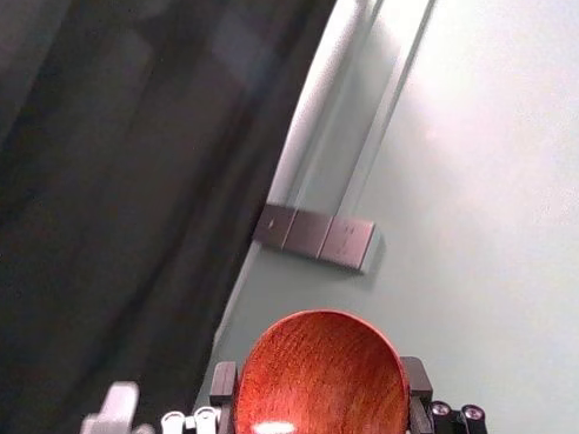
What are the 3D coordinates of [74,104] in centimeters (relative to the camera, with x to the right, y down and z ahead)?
(-36.0, -19.0, 76.6)

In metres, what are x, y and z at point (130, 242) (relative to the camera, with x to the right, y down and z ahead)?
(-0.292, 0.047, 0.847)

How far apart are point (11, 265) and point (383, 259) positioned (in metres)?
0.622

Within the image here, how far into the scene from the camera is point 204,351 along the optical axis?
927 millimetres

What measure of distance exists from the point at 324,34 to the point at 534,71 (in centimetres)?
48.4

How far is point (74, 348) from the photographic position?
811mm

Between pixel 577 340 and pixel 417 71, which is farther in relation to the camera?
pixel 417 71

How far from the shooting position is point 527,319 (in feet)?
2.212

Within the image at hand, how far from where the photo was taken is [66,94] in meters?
0.756

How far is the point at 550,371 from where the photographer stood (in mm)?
637

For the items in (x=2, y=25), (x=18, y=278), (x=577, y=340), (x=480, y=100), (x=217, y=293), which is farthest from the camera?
(x=217, y=293)

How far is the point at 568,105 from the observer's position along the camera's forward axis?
2.488 ft

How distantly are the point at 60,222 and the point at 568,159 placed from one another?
2.737 feet

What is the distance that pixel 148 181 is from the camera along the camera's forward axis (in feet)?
2.806

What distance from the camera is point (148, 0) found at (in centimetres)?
81.9

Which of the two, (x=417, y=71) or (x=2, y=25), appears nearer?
(x=2, y=25)

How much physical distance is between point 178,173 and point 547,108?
0.665 meters

